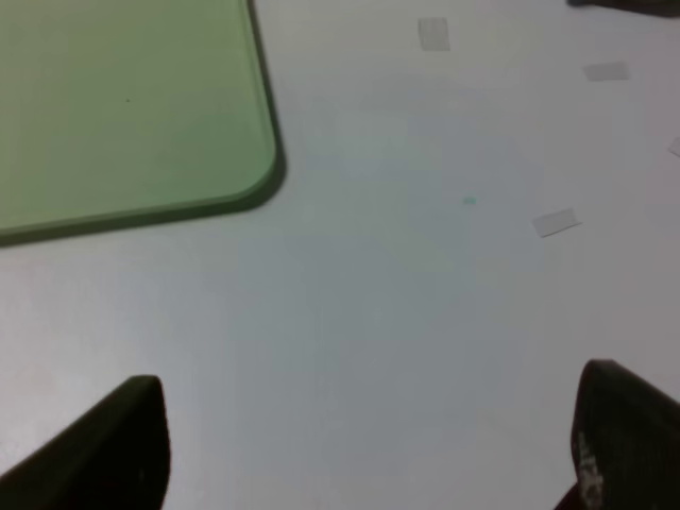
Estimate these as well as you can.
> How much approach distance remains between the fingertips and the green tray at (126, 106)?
It's 24.3 centimetres.
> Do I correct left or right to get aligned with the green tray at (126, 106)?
Looks like left.
